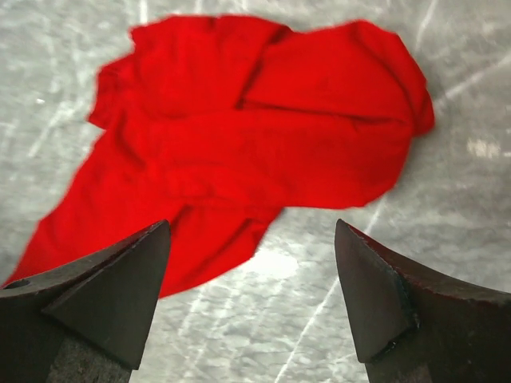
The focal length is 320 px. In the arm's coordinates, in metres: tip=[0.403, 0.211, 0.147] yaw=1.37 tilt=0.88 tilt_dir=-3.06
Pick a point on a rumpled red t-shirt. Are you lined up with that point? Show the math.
Rumpled red t-shirt: at (255, 128)
Spot straight below the gripper: (303, 206)
Offset right in the image ~ -0.032 m
Offset up in the image ~ 0.063 m
Image right, in the arm's axes = (cos(yaw), sin(yaw)) = (cos(1.37), sin(1.37)) = (0.199, 0.980)
Image up, in the arm's axes = (-sin(yaw), cos(yaw)) = (-0.980, 0.199)
Move = offset right * image right + offset up * image up = -0.032 * (0.199, 0.980) + 0.063 * (-0.980, 0.199) = (-0.068, -0.019) m
Target = tip + move = (0.403, 0.211) + (-0.068, -0.019) = (0.335, 0.192) m
Distance to move = sqrt((-0.068)**2 + (-0.019)**2) = 0.071 m
Lined up (within 0.02 m)? 0.071 >= 0.02, so no
